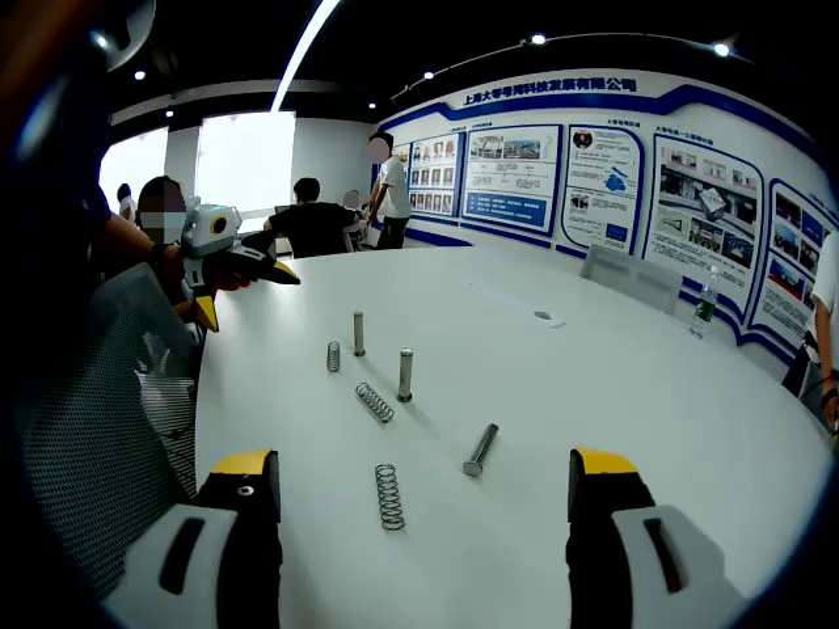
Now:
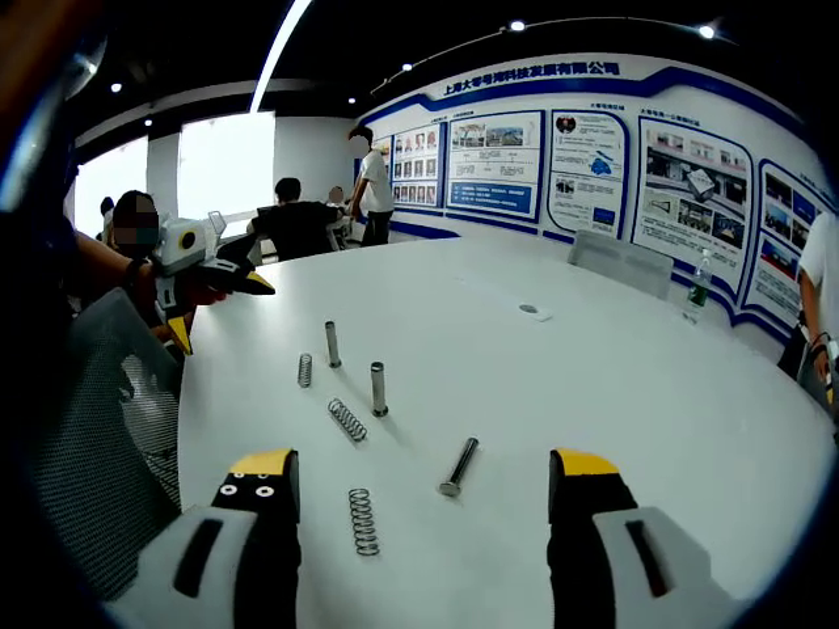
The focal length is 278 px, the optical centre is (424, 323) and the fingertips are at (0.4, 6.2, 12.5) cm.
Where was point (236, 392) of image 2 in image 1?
[260, 374]
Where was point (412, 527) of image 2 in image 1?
[436, 503]
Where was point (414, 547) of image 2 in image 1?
[438, 522]
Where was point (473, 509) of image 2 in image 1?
[494, 490]
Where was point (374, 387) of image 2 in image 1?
[401, 373]
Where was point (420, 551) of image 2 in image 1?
[443, 526]
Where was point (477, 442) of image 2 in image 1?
[497, 429]
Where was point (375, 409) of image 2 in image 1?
[400, 395]
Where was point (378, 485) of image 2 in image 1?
[403, 463]
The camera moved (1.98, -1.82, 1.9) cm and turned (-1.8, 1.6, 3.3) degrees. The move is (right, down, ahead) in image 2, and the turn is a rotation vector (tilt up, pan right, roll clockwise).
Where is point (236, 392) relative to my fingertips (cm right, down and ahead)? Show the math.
Same point in image 1: (260, 374)
Lens distortion: too large to triangulate
Estimated depth ≈ 26.7 cm
Right of the camera ≈ -22.3 cm
Down from the camera ≈ 8.1 cm
Offset = (right, down, depth) - fingertips = (-22.3, 8.1, 26.7) - (0.4, 6.2, 12.5) = (-22.7, 1.9, 14.2) cm
Would the fingertips close on that exact spot? no
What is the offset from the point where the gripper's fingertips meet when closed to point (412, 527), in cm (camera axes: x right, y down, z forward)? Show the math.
Same point in image 1: (436, 503)
Lens distortion: too large to triangulate
Estimated depth ≈ 15.9 cm
Right of the camera ≈ -0.9 cm
Down from the camera ≈ 14.5 cm
Offset = (right, down, depth) - fingertips = (-0.9, 14.5, 15.9) - (0.4, 6.2, 12.5) = (-1.3, 8.3, 3.4) cm
Would the fingertips close on that exact spot? no
